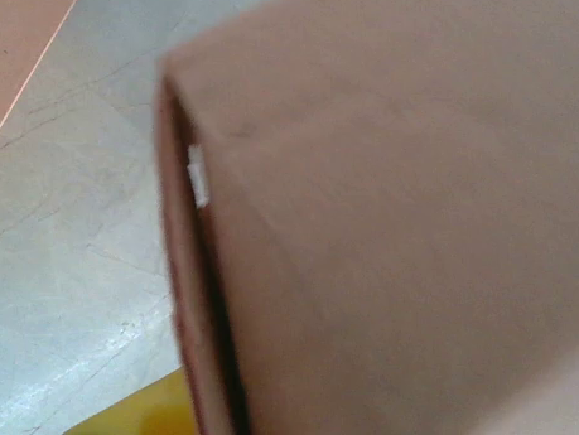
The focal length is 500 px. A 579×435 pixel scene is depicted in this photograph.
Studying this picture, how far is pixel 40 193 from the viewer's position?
0.708 feet

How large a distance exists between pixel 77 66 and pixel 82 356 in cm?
14.2

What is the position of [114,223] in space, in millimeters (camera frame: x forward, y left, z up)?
(242, 88, -3)

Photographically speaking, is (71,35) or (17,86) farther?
(71,35)

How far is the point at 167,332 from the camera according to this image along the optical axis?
275 mm

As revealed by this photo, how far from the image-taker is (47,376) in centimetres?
23.4

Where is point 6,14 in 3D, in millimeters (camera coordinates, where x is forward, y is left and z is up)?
(158, 96, 69)

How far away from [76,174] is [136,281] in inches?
2.57

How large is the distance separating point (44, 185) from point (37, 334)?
7.1 centimetres

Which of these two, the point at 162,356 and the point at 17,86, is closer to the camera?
the point at 17,86

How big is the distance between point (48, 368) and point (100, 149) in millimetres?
109

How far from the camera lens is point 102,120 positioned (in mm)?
228

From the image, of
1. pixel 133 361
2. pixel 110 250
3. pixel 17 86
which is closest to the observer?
pixel 17 86

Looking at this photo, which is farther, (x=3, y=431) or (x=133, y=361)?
(x=133, y=361)

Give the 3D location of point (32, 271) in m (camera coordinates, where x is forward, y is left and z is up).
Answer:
(0.220, 0.118, -0.025)

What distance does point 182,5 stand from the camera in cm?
24.4

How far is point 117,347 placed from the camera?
25.6 centimetres

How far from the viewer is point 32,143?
0.21 metres

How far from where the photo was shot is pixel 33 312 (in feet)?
0.73

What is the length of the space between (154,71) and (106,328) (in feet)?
0.44

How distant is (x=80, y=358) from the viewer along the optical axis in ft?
0.80

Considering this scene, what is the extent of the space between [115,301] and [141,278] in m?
0.02

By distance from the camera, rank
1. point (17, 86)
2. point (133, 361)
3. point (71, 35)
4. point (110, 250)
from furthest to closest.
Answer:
point (133, 361), point (110, 250), point (71, 35), point (17, 86)
